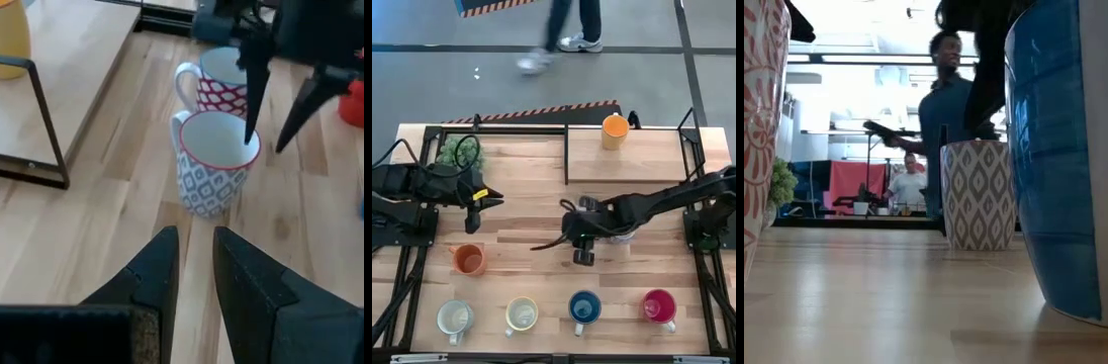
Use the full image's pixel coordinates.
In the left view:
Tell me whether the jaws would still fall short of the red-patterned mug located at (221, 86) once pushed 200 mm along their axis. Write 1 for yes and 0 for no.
1

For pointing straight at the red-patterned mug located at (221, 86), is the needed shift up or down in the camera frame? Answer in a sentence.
Move up in the image.

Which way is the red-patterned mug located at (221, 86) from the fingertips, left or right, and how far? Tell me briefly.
52 mm right, approximately.

